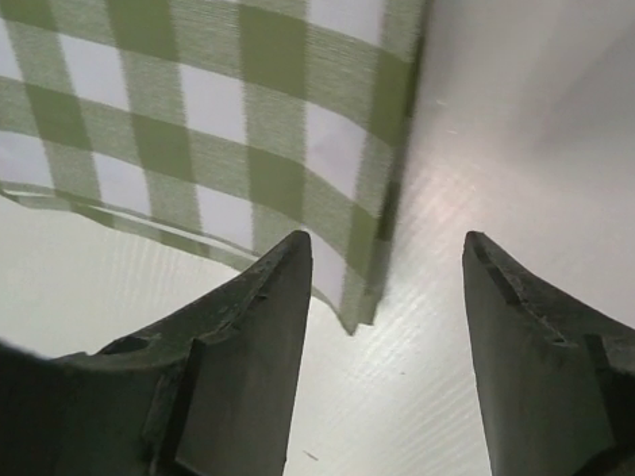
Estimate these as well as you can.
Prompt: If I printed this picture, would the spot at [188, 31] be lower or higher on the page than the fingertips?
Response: higher

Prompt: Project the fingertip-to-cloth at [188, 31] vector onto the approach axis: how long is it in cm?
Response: 6.5

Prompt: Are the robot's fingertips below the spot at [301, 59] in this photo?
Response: yes

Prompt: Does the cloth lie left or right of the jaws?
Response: left

